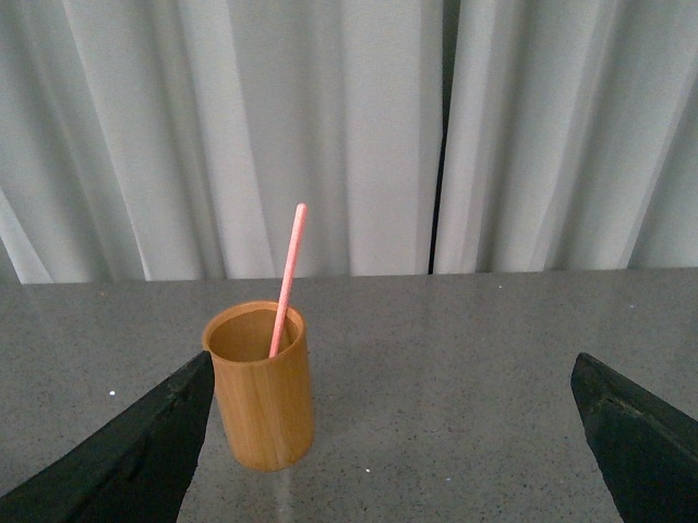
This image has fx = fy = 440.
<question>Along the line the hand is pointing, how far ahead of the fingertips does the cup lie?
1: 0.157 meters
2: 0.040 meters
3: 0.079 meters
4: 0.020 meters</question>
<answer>1</answer>
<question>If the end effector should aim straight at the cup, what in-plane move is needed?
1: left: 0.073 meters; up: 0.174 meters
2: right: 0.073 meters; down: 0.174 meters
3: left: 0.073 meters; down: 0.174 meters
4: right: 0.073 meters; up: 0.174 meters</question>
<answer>3</answer>
